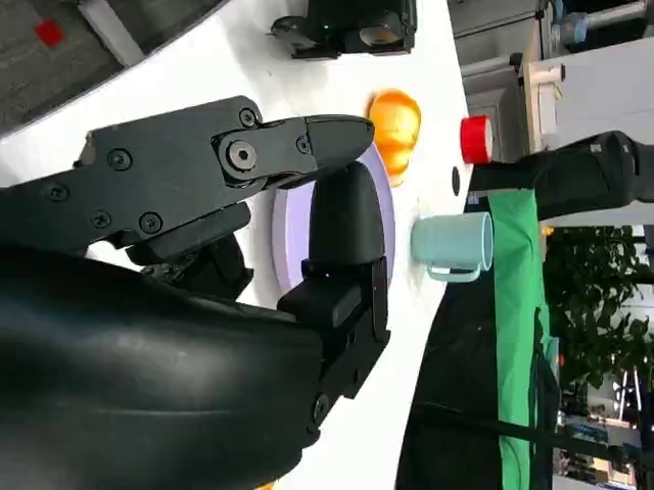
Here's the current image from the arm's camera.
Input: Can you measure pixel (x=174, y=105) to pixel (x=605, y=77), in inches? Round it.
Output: About 87 in
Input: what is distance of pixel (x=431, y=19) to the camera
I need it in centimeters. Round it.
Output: About 63 cm
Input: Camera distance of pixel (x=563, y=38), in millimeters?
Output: About 1882 mm
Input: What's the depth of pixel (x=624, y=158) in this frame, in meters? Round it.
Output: About 1.23 m
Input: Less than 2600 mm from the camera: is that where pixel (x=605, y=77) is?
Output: Yes
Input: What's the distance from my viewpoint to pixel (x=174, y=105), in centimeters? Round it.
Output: About 23 cm
